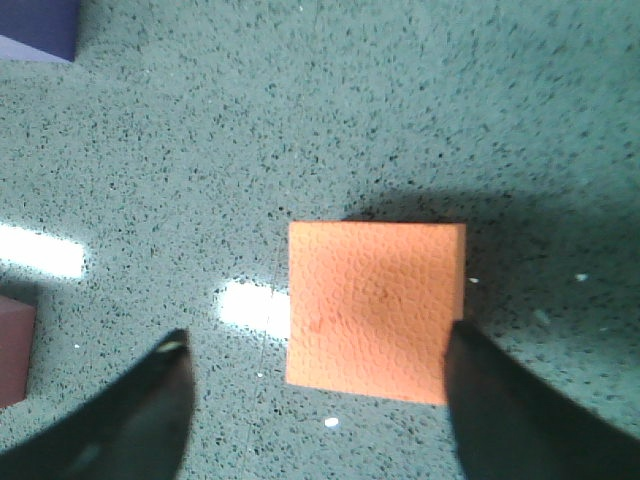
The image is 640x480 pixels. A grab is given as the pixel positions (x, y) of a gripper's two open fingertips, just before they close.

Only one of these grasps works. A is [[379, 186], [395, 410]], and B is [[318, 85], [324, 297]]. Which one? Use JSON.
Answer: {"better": "A", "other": "finger_hits_object"}

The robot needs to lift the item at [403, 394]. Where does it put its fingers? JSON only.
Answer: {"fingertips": [[385, 188], [386, 407]]}

